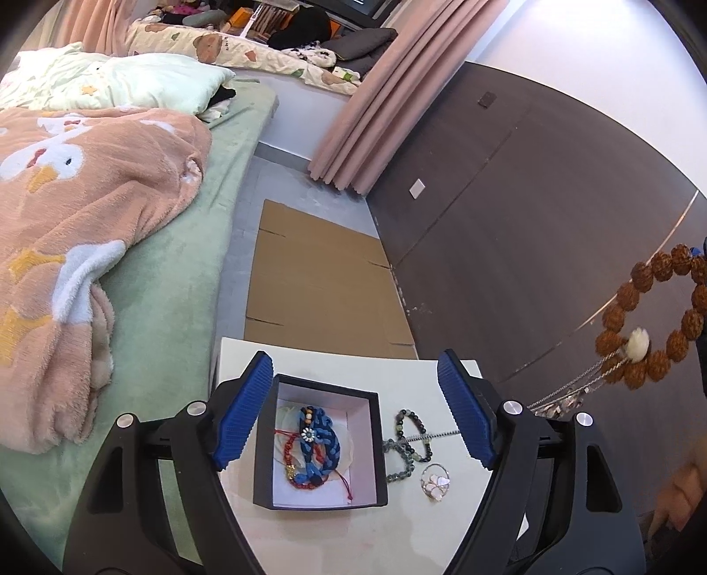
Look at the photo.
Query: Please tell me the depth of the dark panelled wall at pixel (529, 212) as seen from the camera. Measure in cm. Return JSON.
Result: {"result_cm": 78.3}
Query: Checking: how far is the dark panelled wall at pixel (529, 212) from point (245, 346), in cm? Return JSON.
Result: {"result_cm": 94.5}
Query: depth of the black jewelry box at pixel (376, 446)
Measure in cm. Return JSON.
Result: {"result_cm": 22.6}
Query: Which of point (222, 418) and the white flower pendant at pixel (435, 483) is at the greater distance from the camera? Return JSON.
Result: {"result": "white flower pendant at pixel (435, 483)"}
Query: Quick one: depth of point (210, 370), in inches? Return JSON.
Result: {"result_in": 9.9}
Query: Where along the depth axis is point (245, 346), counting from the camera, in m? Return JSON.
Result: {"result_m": 0.278}
